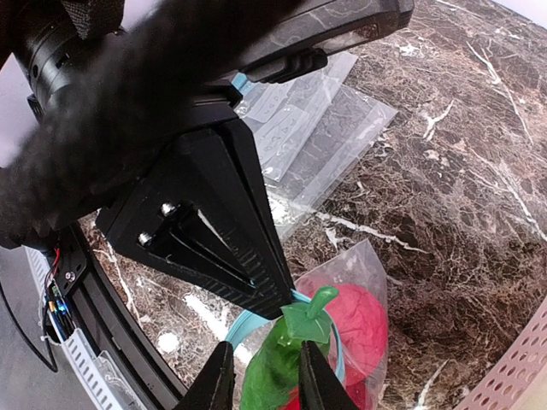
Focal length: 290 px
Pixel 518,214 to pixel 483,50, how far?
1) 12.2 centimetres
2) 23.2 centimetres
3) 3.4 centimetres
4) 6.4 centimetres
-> 2) 23.2 centimetres
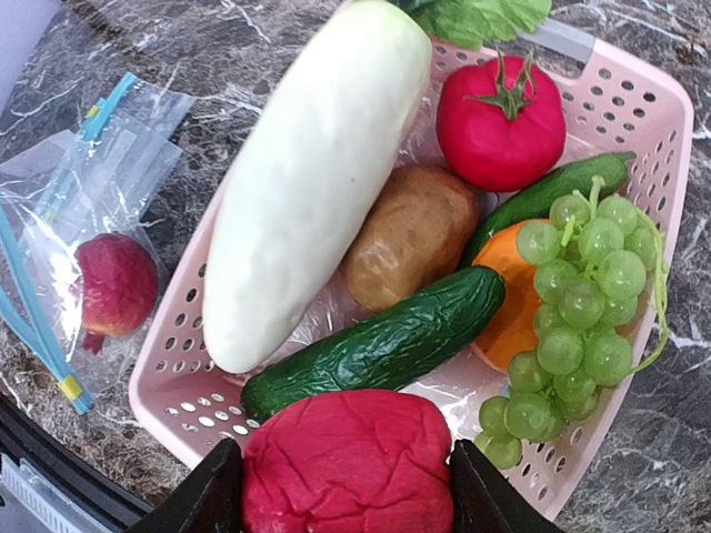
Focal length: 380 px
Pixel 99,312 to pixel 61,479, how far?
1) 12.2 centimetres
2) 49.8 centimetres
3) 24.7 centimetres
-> 3) 24.7 centimetres
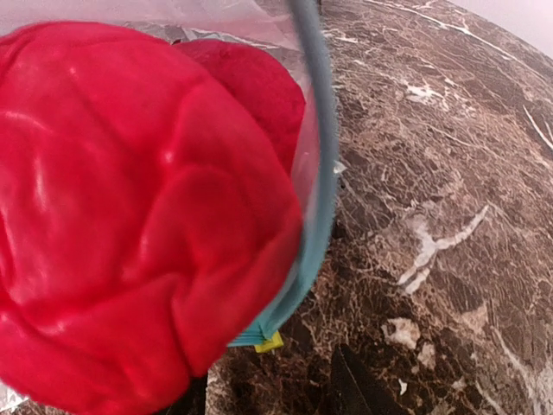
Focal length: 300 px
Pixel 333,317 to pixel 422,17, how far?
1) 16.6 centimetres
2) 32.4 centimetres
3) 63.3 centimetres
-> 2) 32.4 centimetres
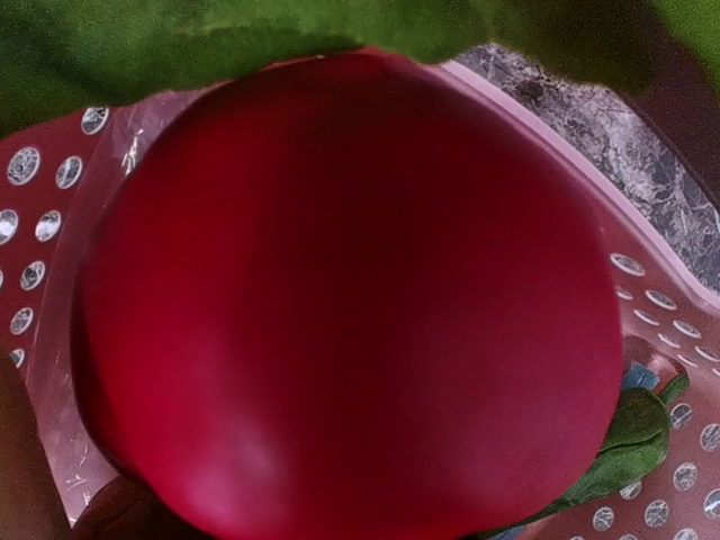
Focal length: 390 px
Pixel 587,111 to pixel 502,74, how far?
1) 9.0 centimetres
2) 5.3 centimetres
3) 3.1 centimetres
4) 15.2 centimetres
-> 3) 3.1 centimetres
